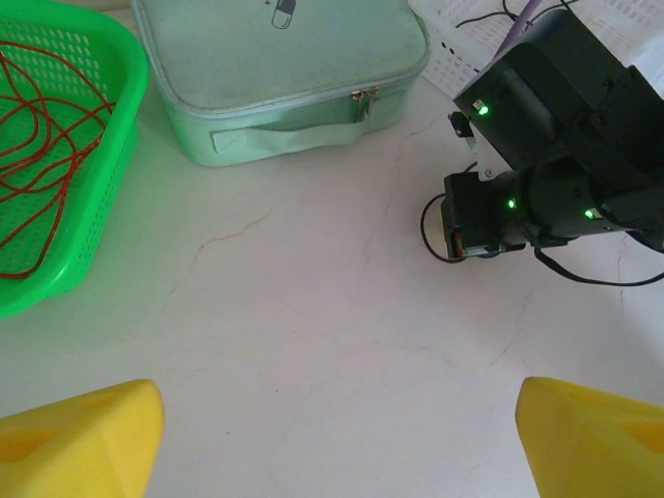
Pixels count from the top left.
Compared with the jaws, the mint-green case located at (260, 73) is off to the left.
Relative to the camera, the mint-green case sits at a depth of 35.1 cm.
